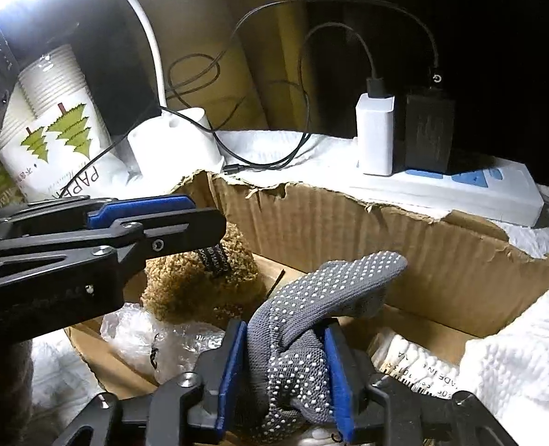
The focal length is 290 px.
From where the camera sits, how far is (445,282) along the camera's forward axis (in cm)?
12.5

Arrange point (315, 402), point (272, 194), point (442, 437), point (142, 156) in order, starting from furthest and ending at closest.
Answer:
point (142, 156)
point (272, 194)
point (315, 402)
point (442, 437)

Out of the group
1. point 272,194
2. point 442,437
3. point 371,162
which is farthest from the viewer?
point 371,162

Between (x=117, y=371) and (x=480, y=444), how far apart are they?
13.7 cm

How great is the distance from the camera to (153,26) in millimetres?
320

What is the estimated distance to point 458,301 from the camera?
125 mm

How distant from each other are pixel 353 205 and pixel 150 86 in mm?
436

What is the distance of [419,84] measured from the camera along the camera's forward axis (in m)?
0.187

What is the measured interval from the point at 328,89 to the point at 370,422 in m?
0.455

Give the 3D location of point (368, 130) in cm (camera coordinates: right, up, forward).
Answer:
(6.9, 7.0, 19.8)

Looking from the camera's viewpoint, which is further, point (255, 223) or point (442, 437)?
point (255, 223)

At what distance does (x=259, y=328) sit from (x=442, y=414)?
0.251ft

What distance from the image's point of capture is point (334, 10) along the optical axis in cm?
33.4

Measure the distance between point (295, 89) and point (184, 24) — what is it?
7.94 inches

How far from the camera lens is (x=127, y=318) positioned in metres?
0.127

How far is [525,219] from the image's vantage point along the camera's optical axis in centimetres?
17.4

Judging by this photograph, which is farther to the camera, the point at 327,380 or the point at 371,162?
the point at 371,162

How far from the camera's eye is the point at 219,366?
80 mm

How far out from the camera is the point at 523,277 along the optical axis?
0.093 m

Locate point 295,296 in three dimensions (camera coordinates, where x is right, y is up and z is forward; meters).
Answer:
(0.009, -0.031, 0.116)

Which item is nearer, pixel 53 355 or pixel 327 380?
pixel 327 380

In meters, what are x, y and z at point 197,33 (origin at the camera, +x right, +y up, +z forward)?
(-0.110, 0.273, 0.333)

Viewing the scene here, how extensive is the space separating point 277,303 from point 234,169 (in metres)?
0.212
